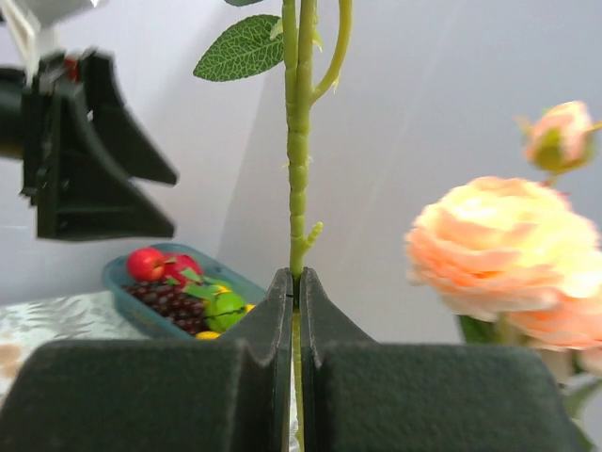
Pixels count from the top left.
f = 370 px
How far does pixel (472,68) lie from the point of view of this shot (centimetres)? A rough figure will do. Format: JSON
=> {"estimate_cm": 57}
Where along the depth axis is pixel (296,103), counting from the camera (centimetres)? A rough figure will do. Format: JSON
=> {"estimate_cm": 11}
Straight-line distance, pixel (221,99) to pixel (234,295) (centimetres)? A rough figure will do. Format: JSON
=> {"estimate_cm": 43}
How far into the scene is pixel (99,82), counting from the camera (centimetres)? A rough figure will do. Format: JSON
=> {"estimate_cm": 30}
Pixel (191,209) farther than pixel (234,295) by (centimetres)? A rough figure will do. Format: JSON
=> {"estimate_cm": 16}
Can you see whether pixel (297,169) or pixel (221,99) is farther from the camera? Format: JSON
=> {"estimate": "pixel (221,99)"}
